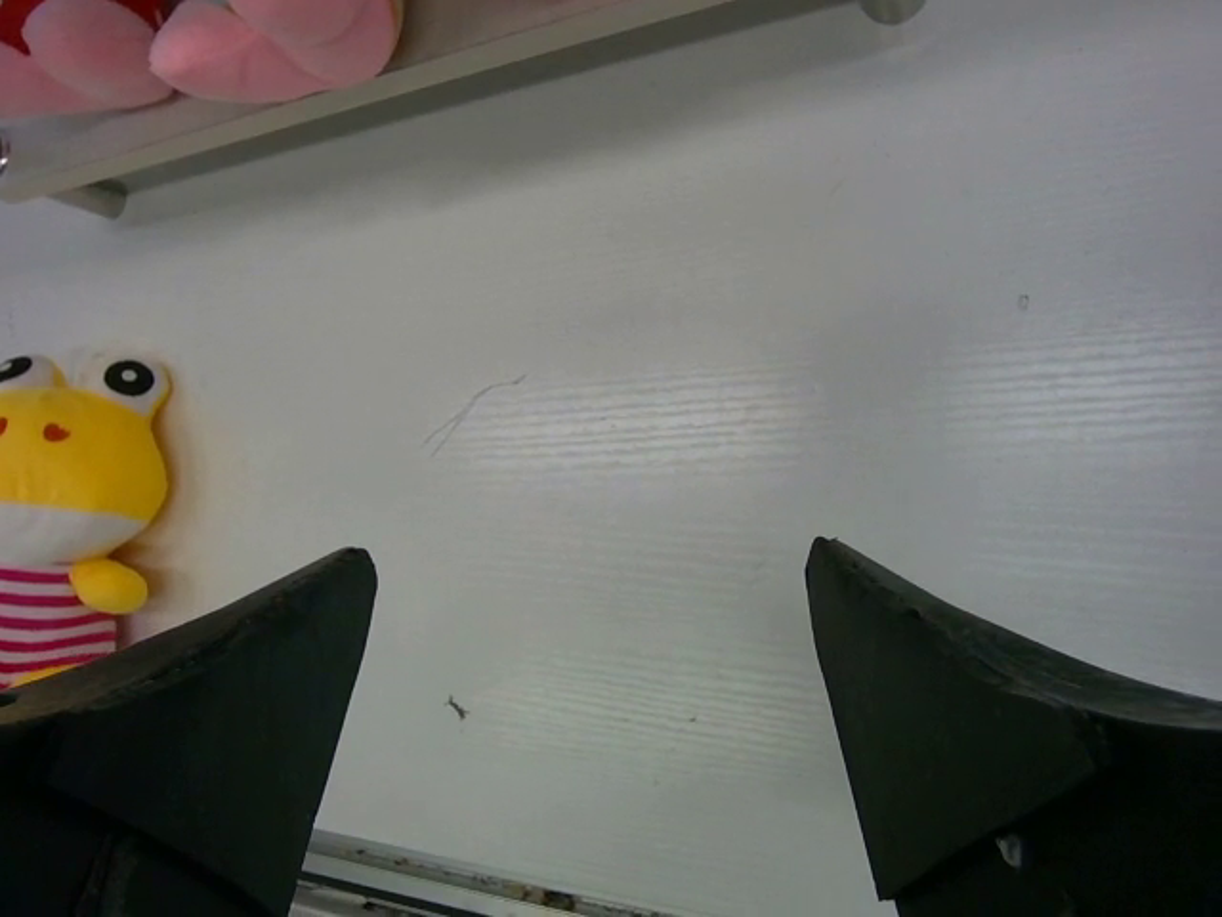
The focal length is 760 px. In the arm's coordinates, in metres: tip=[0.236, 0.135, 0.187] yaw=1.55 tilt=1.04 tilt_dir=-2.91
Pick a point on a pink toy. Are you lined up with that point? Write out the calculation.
Pink toy: pixel (73, 56)
Going straight down, the gripper lands at: (772, 554)
Gap right in the picture ≈ -0.243 m
Gap up in the picture ≈ 0.201 m
Picture right, in the arm's axes = (cos(yaw), sin(yaw)) = (cos(1.55), sin(1.55)) = (0.021, 1.000)
Picture up, in the arm's axes = (-sin(yaw), cos(yaw)) = (-1.000, 0.021)
Move = gap right · picture right + gap up · picture up = -0.243 · (0.021, 1.000) + 0.201 · (-1.000, 0.021) = (-0.206, -0.239) m
Target = tip + move = (0.236, 0.135) + (-0.206, -0.239) = (0.030, -0.104) m
Distance to move = √((-0.206)² + (-0.239)²) = 0.316 m
Lined up (within 0.02 m)? 0.316 ≥ 0.02, so no
